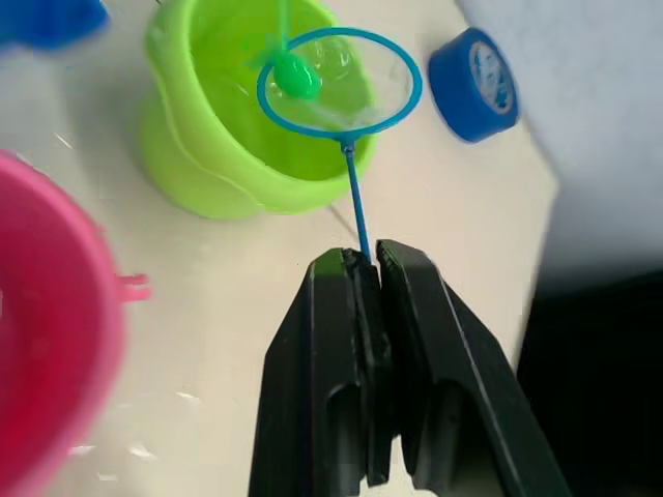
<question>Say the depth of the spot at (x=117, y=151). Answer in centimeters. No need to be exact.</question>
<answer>It's 22cm away.</answer>
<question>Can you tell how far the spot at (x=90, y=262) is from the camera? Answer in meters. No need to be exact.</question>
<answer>Approximately 0.14m.</answer>
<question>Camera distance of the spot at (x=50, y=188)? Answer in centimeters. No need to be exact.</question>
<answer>Depth: 13cm.</answer>
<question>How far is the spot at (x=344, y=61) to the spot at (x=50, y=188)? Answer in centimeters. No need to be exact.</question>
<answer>I'd say 13cm.</answer>
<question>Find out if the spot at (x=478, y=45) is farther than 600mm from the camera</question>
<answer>no</answer>
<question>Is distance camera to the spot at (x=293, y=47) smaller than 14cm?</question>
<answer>no</answer>
